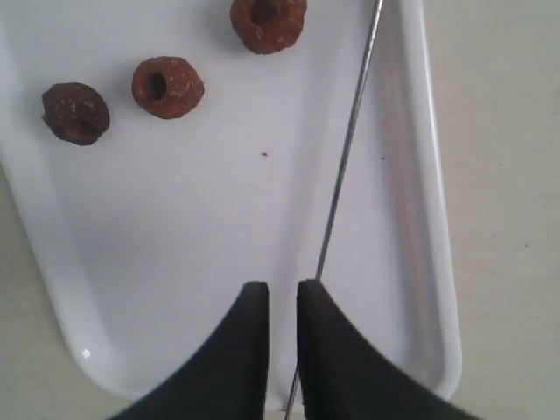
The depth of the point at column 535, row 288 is 16 cm.
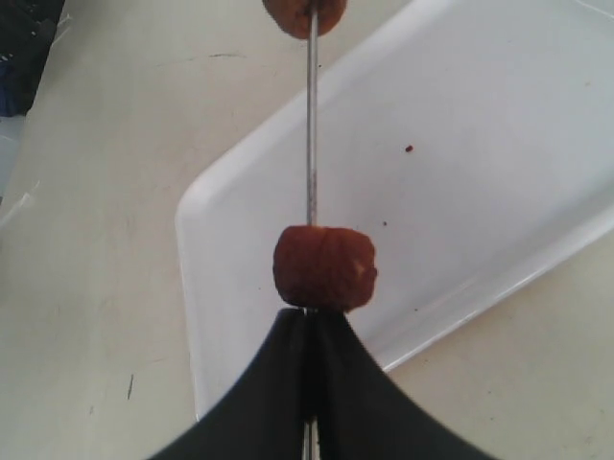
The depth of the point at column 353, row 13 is 34 cm.
